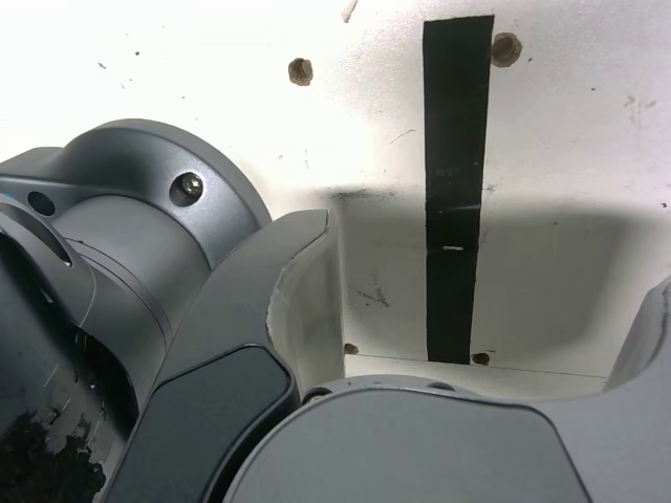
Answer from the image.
Question: Quick one: depth of pixel (109, 71)? Don't use digits.
Answer: Fifteen centimetres

Question: depth from camera for the tabletop at (211, 52)
Don't use digits.
Answer: Fourteen centimetres

Question: how much farther is pixel (500, 349) compared to the strip at (457, 189)
Don't use digits.
Answer: Four centimetres

Question: how far between the strip at (457, 189) and the tabletop at (211, 52)
Don't use digits.
Answer: Ten centimetres

Question: How far does pixel (600, 147) lie from the point of view of this shot? Don't use digits.
Answer: Thirteen centimetres

